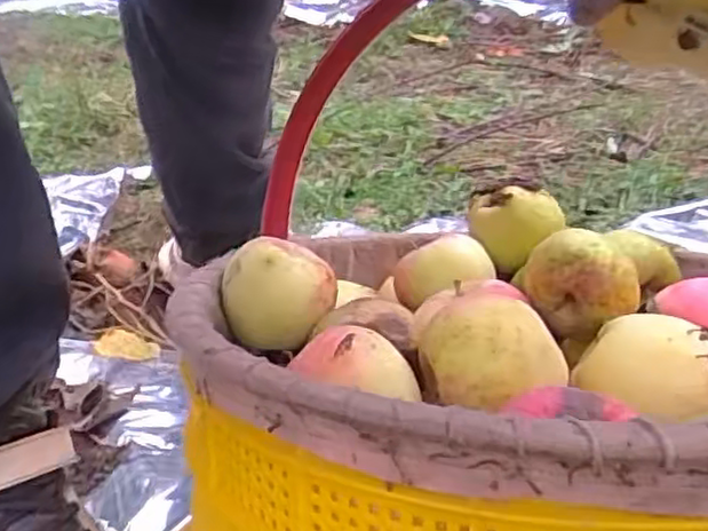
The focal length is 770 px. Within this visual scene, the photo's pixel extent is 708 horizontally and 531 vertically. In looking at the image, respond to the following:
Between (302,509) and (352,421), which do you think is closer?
(352,421)

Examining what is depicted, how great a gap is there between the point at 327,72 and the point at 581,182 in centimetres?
82.2

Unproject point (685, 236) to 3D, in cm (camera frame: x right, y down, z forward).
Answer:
(38.5, -3.5, 90.8)

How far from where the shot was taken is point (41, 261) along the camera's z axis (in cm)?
39.4

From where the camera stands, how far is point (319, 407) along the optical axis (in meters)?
0.263

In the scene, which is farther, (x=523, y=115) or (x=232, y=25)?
(x=523, y=115)

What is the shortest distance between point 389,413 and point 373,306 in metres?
0.154

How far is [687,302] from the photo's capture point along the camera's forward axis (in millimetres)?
456

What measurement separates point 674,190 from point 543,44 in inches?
46.46

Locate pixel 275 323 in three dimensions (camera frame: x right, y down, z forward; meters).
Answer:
(-0.043, 0.031, 0.415)

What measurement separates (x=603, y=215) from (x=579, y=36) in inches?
49.91

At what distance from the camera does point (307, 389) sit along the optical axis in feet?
0.877

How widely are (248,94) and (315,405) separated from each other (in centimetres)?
47.4

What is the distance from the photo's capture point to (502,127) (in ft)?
4.814

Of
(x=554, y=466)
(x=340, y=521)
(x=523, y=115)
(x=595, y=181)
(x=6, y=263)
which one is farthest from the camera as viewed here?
(x=523, y=115)

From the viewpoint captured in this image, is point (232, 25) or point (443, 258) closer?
point (443, 258)

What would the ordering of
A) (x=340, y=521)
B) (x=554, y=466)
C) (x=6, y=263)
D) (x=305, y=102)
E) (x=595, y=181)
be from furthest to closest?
(x=595, y=181) → (x=305, y=102) → (x=6, y=263) → (x=340, y=521) → (x=554, y=466)

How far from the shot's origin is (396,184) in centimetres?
119.5

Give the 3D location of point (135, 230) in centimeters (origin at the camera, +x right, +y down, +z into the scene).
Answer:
(-32.9, -5.3, 114.8)

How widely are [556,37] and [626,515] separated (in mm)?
2194

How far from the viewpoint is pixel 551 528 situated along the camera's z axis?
9.96 inches

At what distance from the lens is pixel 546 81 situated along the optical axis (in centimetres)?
181.1

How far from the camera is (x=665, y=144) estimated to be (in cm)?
137.7
